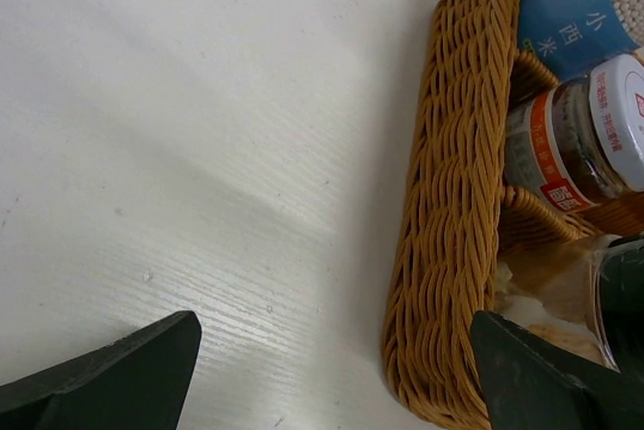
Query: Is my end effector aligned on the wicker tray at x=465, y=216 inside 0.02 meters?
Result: No
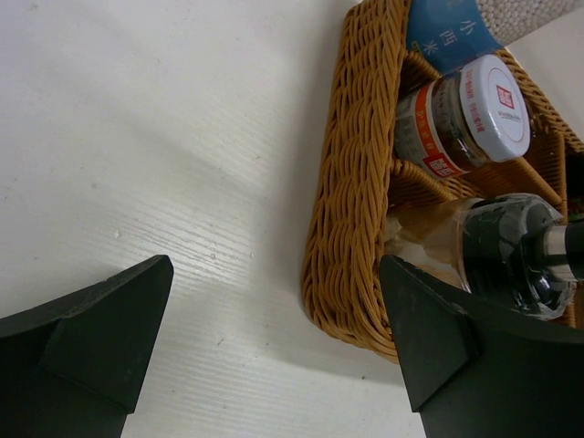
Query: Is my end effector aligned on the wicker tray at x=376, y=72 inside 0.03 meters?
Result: No
